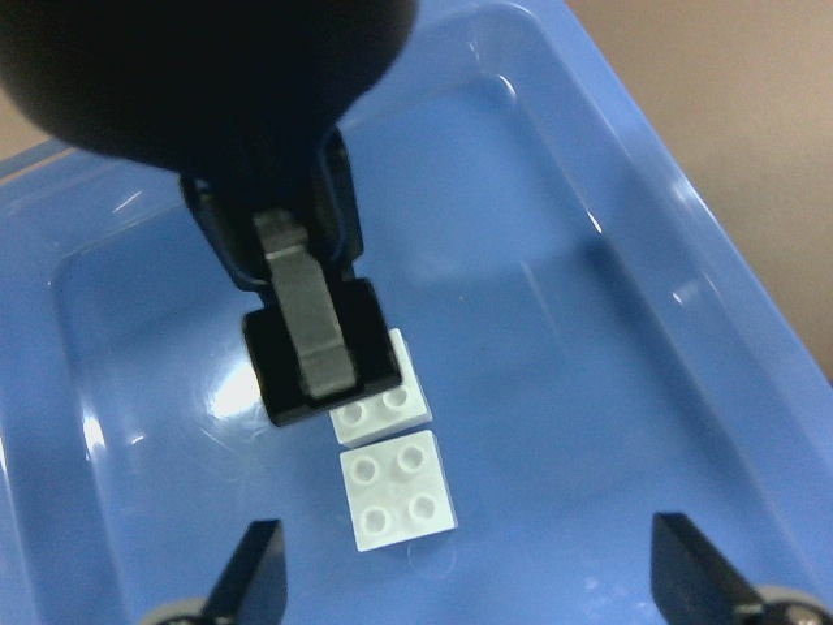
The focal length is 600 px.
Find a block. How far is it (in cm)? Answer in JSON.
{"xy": [395, 478], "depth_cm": 19.2}
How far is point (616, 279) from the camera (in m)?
0.23
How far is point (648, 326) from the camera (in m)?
0.22
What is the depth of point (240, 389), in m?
0.23
